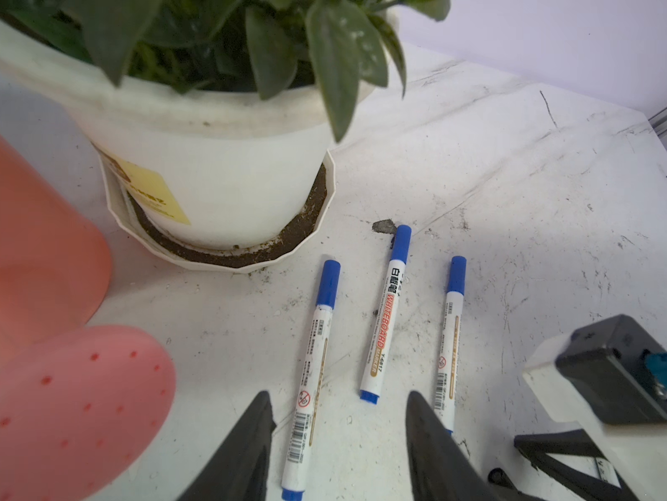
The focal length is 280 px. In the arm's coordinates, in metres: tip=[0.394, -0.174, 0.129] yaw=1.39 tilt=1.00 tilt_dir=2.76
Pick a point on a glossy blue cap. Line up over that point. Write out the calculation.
Glossy blue cap: at (328, 287)
Spot straight below the gripper: (296, 410)
Offset right in the image ≈ 0.016 m
Offset up in the image ≈ 0.075 m
Image right, in the arm's axes = (cos(yaw), sin(yaw)) = (cos(1.39), sin(1.39)) = (0.180, 0.984)
Image up, in the arm's axes = (-sin(yaw), cos(yaw)) = (-0.984, 0.180)
Move = offset right × image right + offset up × image up = 0.016 × (0.180, 0.984) + 0.075 × (-0.984, 0.180) = (-0.071, 0.029) m
Goal = tip + move = (0.394, -0.174) + (-0.071, 0.029) = (0.323, -0.145) m
Distance to move = √((-0.071)² + 0.029²) = 0.077 m
Lined up to begin with (within 0.02 m)? 0.077 ≥ 0.02, so no
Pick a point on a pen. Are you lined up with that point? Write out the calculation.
Pen: at (387, 313)
Spot straight below the gripper: (296, 410)
Offset right in the image ≈ 0.061 m
Offset up in the image ≈ 0.060 m
Image right, in the arm's axes = (cos(yaw), sin(yaw)) = (cos(1.39), sin(1.39)) = (0.180, 0.984)
Image up, in the arm's axes = (-sin(yaw), cos(yaw)) = (-0.984, 0.180)
Move = offset right × image right + offset up × image up = 0.061 × (0.180, 0.984) + 0.060 × (-0.984, 0.180) = (-0.048, 0.071) m
Goal = tip + move = (0.394, -0.174) + (-0.048, 0.071) = (0.346, -0.103) m
Distance to move = √((-0.048)² + 0.071²) = 0.086 m
Lined up (within 0.02 m)? 0.086 ≥ 0.02, so no
